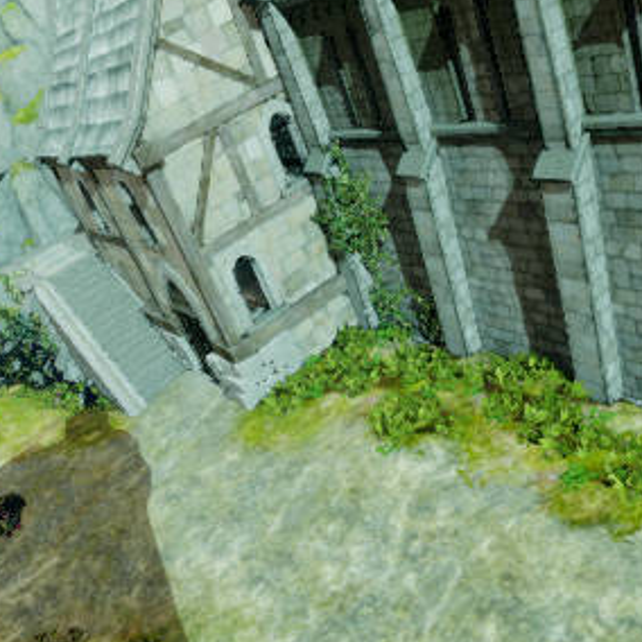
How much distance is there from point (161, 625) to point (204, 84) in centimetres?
1224

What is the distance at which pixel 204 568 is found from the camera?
15128mm

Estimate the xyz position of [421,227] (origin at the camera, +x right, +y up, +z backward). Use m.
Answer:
(2.23, 2.15, -16.86)

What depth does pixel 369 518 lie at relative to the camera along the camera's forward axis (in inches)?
577

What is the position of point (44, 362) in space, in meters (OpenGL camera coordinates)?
(-11.12, -1.66, -27.94)

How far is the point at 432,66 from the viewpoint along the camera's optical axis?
14928mm

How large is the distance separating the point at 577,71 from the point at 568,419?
6474 millimetres

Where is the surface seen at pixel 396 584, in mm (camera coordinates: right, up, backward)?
(1292, -4678, -13011)

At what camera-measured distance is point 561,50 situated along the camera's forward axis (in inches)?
484

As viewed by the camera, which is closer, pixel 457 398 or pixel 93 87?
pixel 457 398

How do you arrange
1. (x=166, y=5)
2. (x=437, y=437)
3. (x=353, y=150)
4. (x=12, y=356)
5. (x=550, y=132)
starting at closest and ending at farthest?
(x=550, y=132)
(x=437, y=437)
(x=166, y=5)
(x=353, y=150)
(x=12, y=356)

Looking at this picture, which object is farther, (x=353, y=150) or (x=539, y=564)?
(x=353, y=150)

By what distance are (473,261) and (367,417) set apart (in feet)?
14.3

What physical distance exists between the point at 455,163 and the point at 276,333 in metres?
6.68

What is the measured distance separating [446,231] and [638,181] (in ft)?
15.4

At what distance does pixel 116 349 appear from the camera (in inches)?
916

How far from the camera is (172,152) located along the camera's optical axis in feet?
56.6

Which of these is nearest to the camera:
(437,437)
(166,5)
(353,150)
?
(437,437)

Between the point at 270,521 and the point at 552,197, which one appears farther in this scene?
the point at 270,521

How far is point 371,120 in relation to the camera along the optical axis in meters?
17.4

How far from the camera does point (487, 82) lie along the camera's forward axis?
1412 cm

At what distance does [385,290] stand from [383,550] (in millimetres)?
8131

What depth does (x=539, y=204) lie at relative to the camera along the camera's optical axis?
14597 mm
